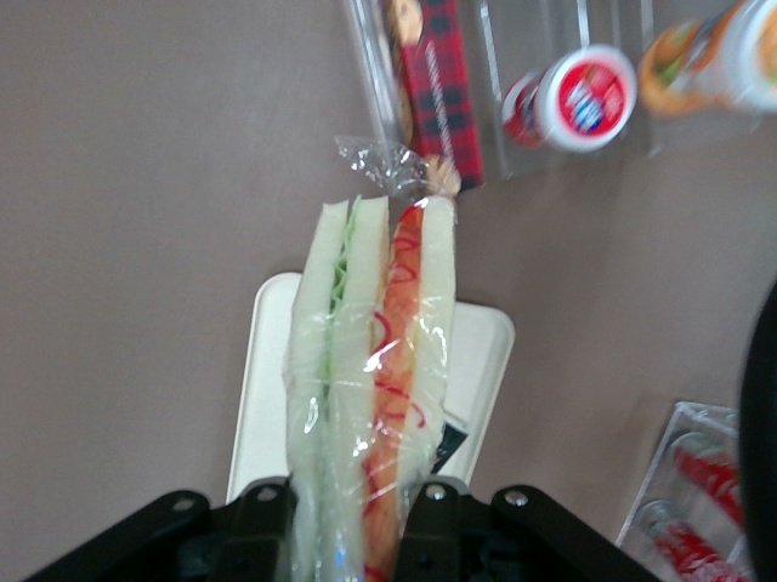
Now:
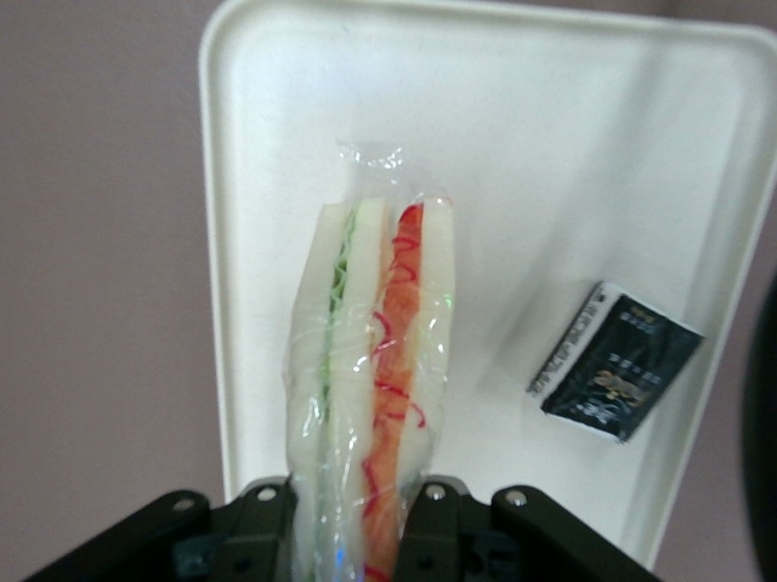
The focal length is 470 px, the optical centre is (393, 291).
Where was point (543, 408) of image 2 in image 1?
hidden
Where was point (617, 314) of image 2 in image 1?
hidden
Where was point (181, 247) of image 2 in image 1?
[228, 366]
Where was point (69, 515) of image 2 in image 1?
[138, 491]
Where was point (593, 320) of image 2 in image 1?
hidden
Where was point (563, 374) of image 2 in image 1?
hidden
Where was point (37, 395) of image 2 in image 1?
[138, 427]
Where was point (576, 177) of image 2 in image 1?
hidden
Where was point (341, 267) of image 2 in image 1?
moved
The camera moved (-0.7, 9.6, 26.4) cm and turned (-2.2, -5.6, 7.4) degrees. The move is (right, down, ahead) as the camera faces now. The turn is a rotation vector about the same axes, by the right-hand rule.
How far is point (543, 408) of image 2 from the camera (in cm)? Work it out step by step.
In image 1: hidden, so can't triangulate
Estimated depth: about 23.7 cm
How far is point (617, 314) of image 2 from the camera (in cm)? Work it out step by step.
In image 1: hidden, so can't triangulate
Estimated depth: about 22.2 cm
